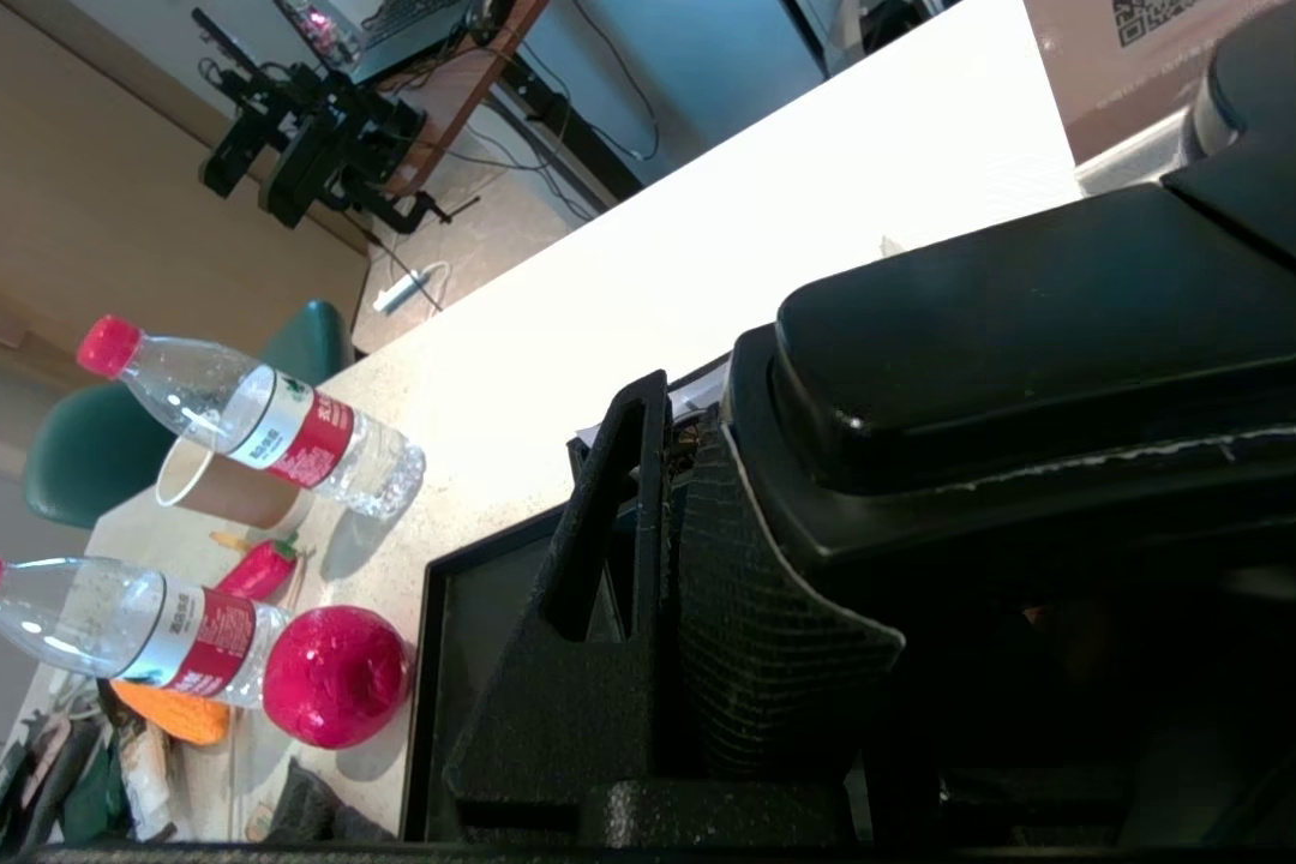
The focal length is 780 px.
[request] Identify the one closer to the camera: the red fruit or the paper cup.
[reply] the red fruit
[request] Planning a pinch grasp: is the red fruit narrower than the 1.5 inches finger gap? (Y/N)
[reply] N
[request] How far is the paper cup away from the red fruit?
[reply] 9.5 inches
